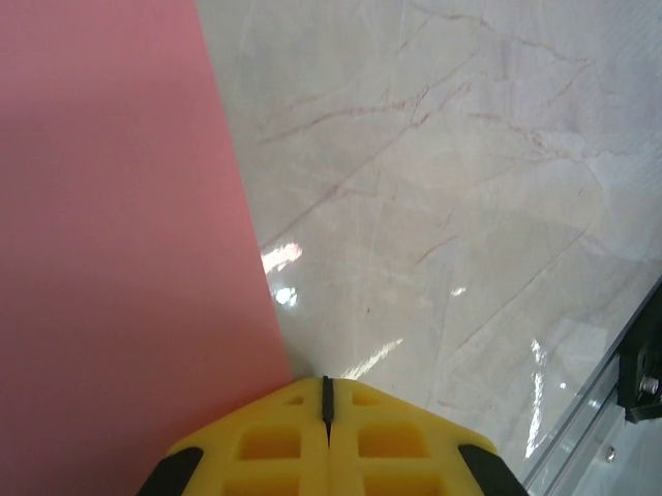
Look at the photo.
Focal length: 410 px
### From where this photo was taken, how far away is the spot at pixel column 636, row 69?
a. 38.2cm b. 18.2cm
b.

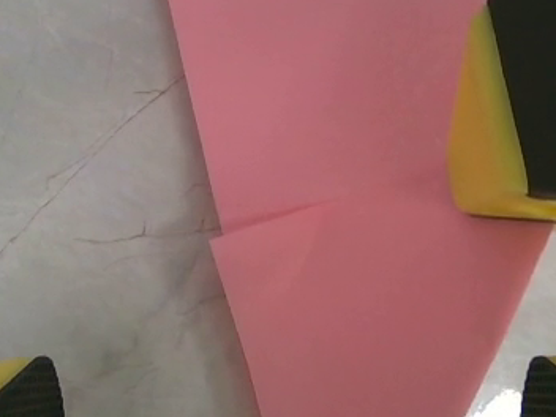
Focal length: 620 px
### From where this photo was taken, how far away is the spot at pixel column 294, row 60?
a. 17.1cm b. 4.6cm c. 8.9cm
a.

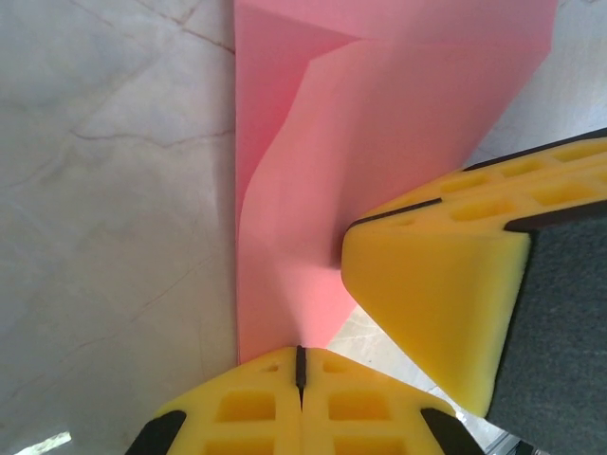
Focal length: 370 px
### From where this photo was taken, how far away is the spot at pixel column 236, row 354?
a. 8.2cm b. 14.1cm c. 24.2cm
a.

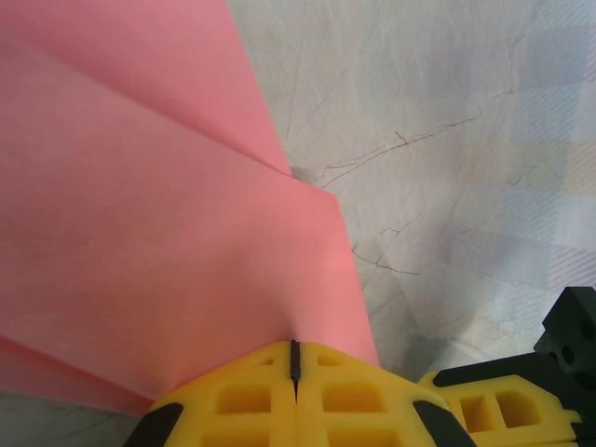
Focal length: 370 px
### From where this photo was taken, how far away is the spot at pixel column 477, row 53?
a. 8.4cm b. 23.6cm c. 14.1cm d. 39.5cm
c.

